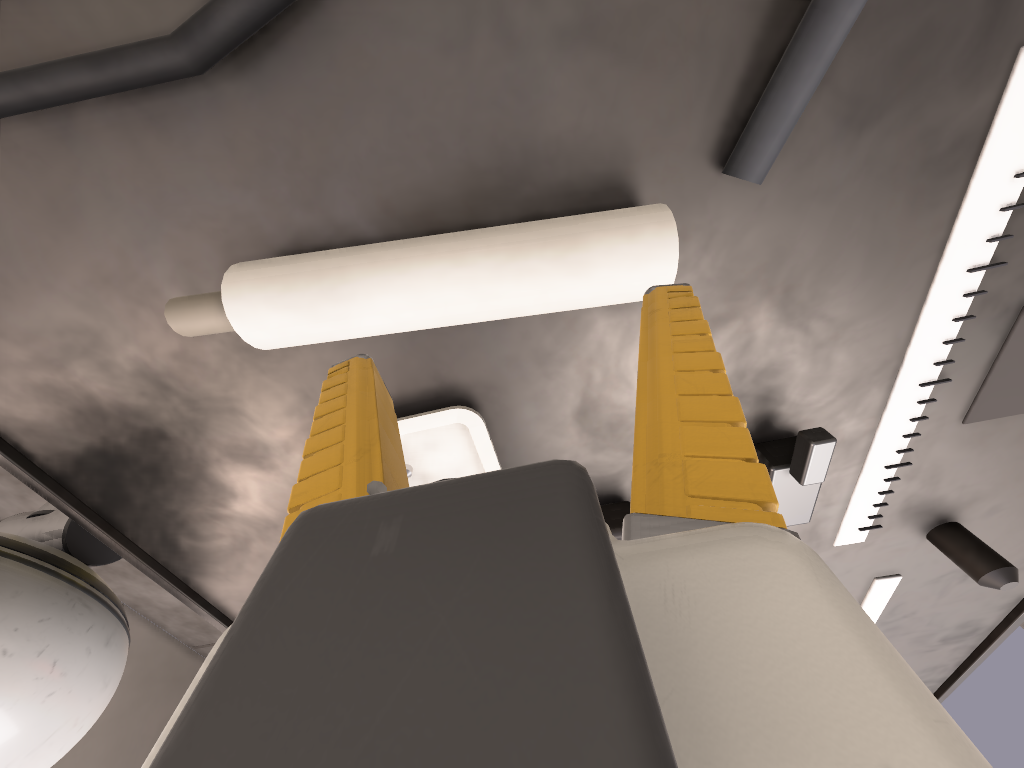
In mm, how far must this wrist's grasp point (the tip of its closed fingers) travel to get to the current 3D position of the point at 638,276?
93

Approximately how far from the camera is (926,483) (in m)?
0.39

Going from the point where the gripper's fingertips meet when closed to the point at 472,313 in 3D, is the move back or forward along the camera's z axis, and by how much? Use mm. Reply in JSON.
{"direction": "forward", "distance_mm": 50}

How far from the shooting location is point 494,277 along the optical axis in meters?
0.20

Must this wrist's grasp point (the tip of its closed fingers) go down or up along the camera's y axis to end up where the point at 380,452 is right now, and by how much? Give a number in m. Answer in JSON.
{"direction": "down", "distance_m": 0.036}

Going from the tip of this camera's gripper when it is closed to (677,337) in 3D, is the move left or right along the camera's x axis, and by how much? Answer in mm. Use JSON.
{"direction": "right", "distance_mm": 52}

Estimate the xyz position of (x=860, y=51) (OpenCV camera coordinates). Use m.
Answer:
(0.193, -0.184, 0.200)

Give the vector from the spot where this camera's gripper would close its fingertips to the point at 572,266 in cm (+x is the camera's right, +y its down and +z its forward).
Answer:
(3.5, -4.9, 3.3)

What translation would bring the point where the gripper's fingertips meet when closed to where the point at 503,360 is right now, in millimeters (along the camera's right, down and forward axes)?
(-5, -2, 124)

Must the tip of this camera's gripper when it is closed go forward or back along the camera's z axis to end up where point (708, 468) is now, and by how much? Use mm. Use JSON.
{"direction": "back", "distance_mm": 101}

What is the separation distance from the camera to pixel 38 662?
13.36 inches

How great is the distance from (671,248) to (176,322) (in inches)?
11.84

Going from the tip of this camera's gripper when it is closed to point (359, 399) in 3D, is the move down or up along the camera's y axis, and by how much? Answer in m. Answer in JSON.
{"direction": "down", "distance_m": 0.022}

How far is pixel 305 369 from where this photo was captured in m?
0.29

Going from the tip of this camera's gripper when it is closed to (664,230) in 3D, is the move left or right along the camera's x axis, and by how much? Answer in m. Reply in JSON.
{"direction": "right", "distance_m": 0.085}

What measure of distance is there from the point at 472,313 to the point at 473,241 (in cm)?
4.1

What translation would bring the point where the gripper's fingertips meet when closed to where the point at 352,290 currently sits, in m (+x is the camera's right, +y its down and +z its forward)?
(-0.089, -0.036, 0.037)

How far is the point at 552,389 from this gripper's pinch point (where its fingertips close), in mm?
146

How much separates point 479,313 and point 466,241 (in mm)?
41

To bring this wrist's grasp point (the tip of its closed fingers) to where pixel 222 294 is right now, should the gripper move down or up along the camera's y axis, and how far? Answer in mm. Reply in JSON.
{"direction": "up", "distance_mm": 35}
